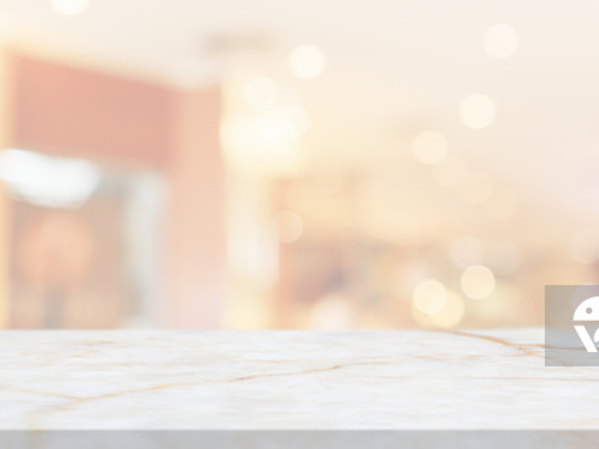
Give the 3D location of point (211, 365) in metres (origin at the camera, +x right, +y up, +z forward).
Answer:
(-0.06, -0.10, 0.59)

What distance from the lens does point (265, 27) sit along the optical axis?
4.23 metres

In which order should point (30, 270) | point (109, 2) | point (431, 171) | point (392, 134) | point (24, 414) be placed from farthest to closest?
point (431, 171), point (392, 134), point (30, 270), point (109, 2), point (24, 414)

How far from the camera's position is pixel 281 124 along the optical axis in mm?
6157

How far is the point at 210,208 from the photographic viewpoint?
5174mm

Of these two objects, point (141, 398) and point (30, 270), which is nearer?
point (141, 398)

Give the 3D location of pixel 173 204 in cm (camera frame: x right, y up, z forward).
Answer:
(-77, 12, 526)

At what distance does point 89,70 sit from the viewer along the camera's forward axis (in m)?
4.89

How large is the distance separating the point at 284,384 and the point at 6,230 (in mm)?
4443

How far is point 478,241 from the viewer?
44.4 ft

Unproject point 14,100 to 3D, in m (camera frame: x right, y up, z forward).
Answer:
(-1.53, 0.67, 4.63)

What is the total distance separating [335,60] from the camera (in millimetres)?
4727

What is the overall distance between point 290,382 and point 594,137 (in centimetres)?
667

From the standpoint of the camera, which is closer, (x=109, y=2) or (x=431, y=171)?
(x=109, y=2)

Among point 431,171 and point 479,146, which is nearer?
point 479,146

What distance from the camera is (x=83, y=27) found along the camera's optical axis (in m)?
4.38

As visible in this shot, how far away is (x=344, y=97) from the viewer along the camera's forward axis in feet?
18.3

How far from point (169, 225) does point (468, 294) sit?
8.61 metres

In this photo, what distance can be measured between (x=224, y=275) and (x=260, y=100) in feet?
3.92

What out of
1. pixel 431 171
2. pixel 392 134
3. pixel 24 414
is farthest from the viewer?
pixel 431 171

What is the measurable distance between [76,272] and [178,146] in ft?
3.24

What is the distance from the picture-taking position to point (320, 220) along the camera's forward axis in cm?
803

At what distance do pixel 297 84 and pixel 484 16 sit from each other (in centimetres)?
163
